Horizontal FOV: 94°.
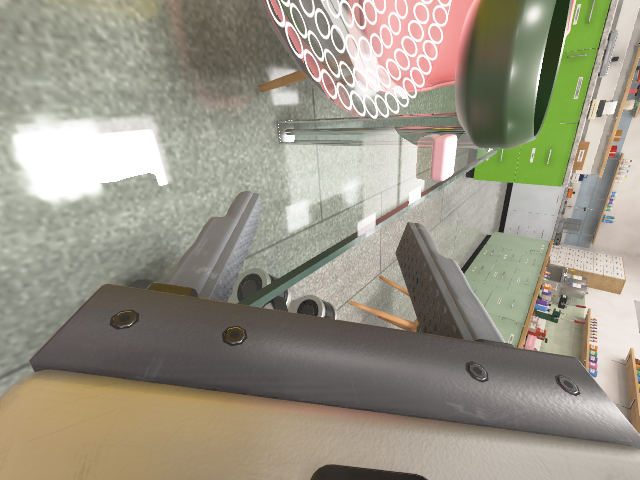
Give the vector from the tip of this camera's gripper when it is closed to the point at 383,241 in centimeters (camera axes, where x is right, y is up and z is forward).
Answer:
(44.0, -1.8, 193.6)

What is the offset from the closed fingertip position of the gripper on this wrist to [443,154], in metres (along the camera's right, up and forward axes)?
(0.178, 0.119, 0.290)

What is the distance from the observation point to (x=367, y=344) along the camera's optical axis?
6.3 cm

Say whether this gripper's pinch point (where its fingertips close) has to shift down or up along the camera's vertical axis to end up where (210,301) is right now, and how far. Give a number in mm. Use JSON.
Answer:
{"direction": "down", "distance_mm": 21}

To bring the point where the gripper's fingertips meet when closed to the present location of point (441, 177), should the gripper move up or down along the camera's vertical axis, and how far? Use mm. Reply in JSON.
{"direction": "up", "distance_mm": 88}

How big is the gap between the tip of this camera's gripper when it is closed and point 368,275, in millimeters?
1914

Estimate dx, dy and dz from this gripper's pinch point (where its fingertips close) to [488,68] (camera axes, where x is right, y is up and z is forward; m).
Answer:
(0.223, 0.225, 0.251)

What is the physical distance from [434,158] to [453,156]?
0.120ft

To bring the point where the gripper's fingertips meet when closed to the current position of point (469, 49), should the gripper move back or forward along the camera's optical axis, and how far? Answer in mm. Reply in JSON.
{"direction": "forward", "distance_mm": 262}

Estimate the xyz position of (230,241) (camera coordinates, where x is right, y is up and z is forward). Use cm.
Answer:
(-3.2, -0.1, 10.6)

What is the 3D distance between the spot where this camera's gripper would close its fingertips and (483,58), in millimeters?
407

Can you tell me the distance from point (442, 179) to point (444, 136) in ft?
0.21

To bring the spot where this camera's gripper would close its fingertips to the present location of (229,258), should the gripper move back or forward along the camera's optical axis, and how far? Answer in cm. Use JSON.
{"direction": "back", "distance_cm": 5.4}

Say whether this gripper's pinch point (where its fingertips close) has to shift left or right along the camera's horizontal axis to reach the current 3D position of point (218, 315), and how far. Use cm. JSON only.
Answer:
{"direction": "left", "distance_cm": 2.7}

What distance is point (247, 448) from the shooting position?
0.04 metres

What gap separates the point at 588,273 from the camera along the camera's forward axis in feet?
14.74

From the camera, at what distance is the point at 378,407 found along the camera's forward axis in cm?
5.2

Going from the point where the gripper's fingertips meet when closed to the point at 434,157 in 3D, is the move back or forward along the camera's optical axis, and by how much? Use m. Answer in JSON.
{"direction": "forward", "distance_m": 0.300}

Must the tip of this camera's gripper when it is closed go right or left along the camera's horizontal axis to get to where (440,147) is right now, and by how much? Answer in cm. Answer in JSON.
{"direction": "right", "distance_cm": 17.3}

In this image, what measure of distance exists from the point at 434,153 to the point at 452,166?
0.04 metres
